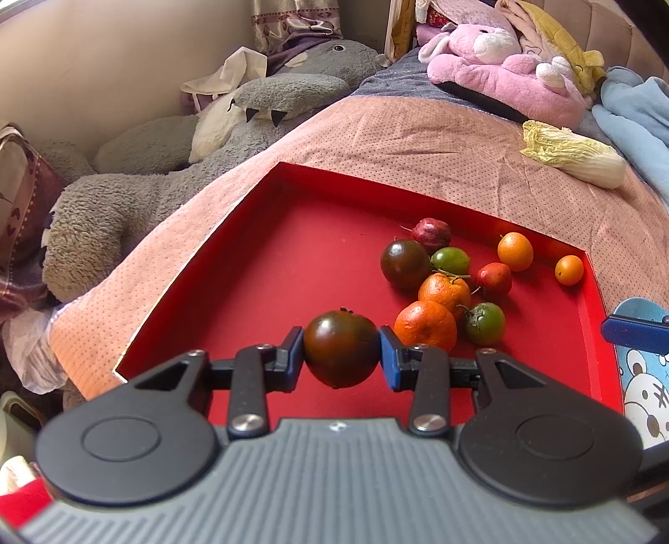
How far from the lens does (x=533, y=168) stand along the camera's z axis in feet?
1.279

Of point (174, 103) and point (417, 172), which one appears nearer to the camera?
point (417, 172)

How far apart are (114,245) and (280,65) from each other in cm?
101.5

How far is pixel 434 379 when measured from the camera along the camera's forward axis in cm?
8.1

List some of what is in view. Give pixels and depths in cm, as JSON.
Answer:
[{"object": "dark brown-red tomato", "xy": [341, 350], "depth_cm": 12.6}, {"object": "red tray", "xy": [234, 268], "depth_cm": 23.7}, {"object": "pink plush", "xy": [510, 71], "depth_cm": 47.5}, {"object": "napa cabbage", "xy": [573, 155], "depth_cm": 38.0}, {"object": "grey plush", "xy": [138, 197], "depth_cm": 59.2}]

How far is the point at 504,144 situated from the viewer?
0.444 meters

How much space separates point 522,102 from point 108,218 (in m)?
0.844

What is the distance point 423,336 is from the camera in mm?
176

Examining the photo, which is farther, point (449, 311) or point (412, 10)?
point (412, 10)

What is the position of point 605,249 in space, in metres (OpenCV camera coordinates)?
(0.347, -0.012, 0.294)

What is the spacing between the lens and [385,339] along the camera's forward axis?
0.129 metres

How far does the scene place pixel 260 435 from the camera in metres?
0.060

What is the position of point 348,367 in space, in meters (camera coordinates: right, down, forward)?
(0.004, 0.046, 0.126)

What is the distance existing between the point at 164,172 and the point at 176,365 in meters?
0.889

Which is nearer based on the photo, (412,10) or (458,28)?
(458,28)

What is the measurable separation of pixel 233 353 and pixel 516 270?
0.247 metres

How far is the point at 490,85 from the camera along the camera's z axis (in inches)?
19.36

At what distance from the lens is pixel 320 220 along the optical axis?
0.283 m
